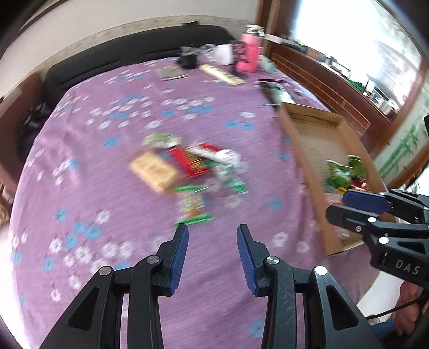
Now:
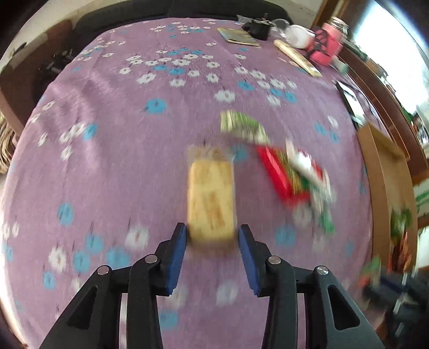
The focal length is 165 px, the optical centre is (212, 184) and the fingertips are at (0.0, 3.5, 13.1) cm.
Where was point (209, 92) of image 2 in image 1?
[142, 124]
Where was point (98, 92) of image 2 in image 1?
[75, 138]
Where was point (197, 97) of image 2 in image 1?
[134, 130]
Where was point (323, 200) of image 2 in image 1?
[225, 169]
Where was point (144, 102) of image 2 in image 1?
[104, 140]
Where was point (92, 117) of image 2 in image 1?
[73, 156]
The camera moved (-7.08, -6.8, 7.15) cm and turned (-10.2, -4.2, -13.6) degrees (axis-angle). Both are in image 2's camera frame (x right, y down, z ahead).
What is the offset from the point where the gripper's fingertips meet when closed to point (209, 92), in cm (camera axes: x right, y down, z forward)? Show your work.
In image 1: (142, 124)
Lens distortion: too large to triangulate
Estimated depth ≈ 18.3 cm
Right of the camera ≈ -0.3 cm
Down from the camera ≈ -11.6 cm
Offset = (right, down, depth) − fingertips = (-0.3, -11.6, 18.3) − (0.0, 3.5, 13.1) = (-0.3, -15.1, 5.2) cm
Between the fingers? no
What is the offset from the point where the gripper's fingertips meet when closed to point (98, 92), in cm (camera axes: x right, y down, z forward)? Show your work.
In image 1: (75, 138)
Lens distortion: too large to triangulate
Estimated depth ≈ 16.6 cm
Right of the camera ≈ -16.2 cm
Down from the camera ≈ -13.2 cm
Offset = (right, down, depth) − fingertips = (-16.2, -13.2, 16.6) − (0.0, 3.5, 13.1) = (-16.2, -16.7, 3.5) cm
Between the fingers? no
